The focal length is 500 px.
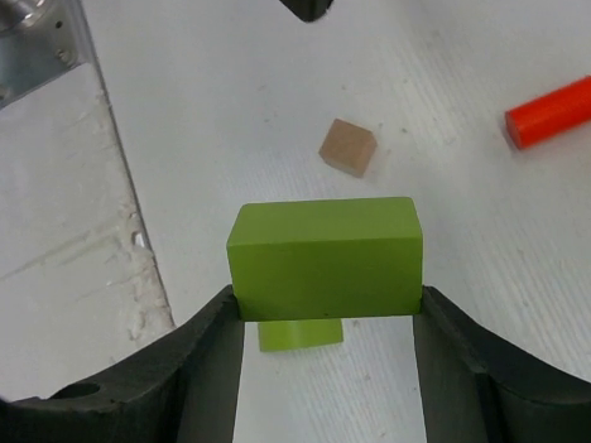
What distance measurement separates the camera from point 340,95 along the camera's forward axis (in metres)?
0.326

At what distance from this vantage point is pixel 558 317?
263 millimetres

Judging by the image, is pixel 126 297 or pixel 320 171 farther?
pixel 126 297

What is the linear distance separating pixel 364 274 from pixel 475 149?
19.0 centimetres

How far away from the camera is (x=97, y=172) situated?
1.199 feet

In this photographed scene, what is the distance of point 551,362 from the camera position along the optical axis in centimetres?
26.0

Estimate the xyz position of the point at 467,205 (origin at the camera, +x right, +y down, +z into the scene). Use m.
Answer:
(0.103, -0.010, 0.289)

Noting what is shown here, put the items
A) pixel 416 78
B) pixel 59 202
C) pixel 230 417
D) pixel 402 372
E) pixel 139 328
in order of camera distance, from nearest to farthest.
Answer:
pixel 230 417, pixel 402 372, pixel 416 78, pixel 139 328, pixel 59 202

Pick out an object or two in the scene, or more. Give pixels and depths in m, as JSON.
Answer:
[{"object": "white worktop", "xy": [557, 295], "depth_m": 0.265}]

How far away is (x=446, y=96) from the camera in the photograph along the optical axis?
0.305 metres

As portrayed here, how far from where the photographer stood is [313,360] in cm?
30.0

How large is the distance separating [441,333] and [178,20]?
0.342 m

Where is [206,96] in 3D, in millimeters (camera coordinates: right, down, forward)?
(-62, -88, 357)

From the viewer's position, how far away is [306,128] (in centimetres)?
33.0

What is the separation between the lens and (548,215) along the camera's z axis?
0.274 meters

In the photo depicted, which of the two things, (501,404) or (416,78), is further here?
(416,78)

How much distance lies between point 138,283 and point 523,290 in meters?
0.245

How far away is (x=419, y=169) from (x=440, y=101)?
4.6 centimetres
